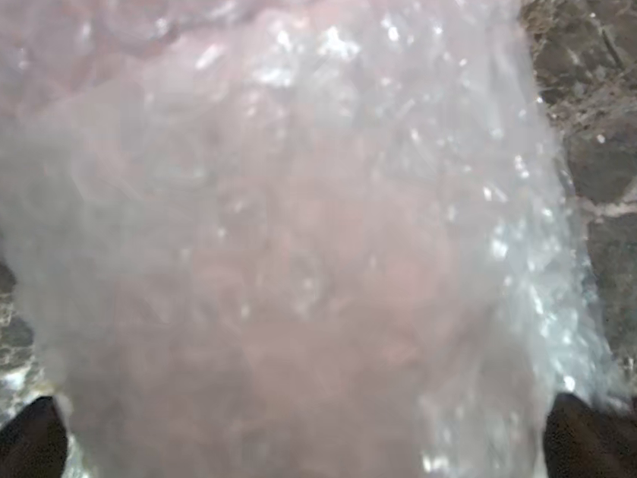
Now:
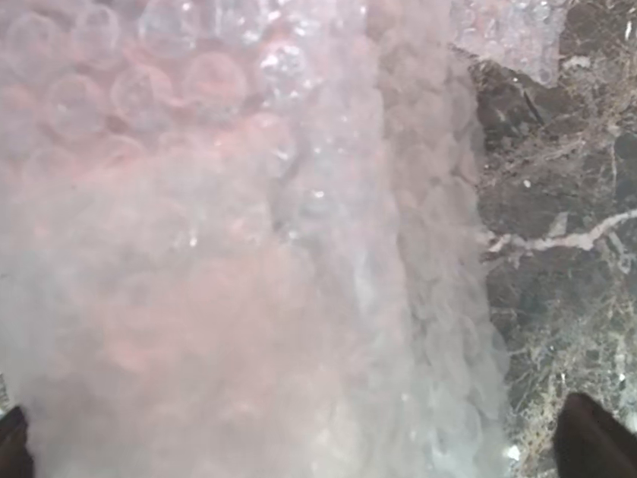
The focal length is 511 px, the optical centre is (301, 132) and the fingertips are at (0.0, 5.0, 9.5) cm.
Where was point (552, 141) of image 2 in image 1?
[632, 90]
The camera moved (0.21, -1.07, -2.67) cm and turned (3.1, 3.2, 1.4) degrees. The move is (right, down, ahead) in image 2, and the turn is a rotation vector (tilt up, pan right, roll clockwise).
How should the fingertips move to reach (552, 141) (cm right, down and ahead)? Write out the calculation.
Match in image 1: (632, 90)
Lens distortion: small
Without the rotation = (632, 90) rotated by (-3.1, -3.2, -1.4) degrees = (591, 111)
Shift in x = 591 - 552 = 39 px
Pixels from centre = 591 - 301 = 290 px
Depth = (focal length * move right - pixels from centre * move ahead) / shift = (511 * 0.21 - 290 * (-2.67)) / 39 = (107.31 - (-774.3)) / 39 = 881.61 / 39 = 22.6 cm
Right of the camera = (x - centre x) * depth / focal length = (552 - 301) * 22.6 / 511 = 11.1 cm
Down from the camera = (y - centre y) * depth / focal length = (141 - 132) * 22.6 / 511 = 0.4 cm
From the fingertips = (right, down, depth) - fingertips = (11.1, 0.4, 22.6) - (0.0, 5.0, 9.5) = (11.1, -4.6, 13.1) cm
Between the fingers? no
